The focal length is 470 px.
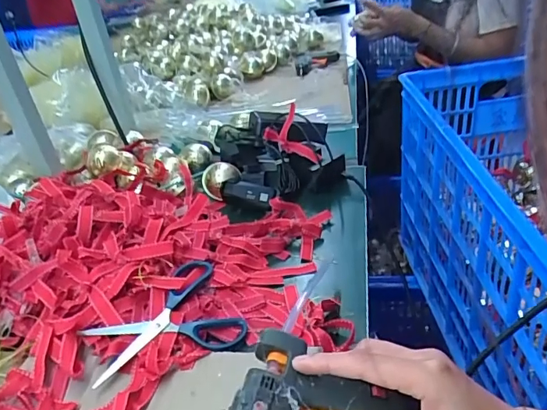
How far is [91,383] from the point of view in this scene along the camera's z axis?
441 millimetres

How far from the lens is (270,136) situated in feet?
2.257

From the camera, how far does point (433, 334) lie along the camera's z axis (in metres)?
1.069

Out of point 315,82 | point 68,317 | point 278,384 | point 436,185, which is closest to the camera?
point 278,384

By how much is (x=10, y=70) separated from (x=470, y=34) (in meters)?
0.975

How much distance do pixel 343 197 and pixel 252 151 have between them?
0.613 feet

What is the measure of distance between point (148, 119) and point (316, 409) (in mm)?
751

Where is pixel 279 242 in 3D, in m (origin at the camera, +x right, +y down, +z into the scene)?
(0.008, 0.047, 0.595)

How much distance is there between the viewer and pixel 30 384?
1.427 ft

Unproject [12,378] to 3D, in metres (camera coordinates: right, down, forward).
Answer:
(-0.233, 0.155, 0.429)

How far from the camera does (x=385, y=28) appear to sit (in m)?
1.149

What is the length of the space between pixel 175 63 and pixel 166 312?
801 mm

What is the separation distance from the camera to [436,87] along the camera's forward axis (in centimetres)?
87.9

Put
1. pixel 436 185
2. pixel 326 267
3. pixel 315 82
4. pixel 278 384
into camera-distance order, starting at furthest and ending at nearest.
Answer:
pixel 315 82 → pixel 436 185 → pixel 326 267 → pixel 278 384

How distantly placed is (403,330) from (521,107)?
0.542 metres

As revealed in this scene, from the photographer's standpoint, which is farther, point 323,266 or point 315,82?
point 315,82

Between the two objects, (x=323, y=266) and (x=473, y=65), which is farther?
(x=473, y=65)

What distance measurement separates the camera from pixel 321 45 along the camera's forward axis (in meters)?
1.265

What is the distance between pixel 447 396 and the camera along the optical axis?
28.5 centimetres

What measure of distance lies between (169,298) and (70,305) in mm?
98

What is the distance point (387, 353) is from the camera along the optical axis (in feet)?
1.044

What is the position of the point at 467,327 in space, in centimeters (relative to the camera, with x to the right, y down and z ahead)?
(30.3, 19.2, 72.1)
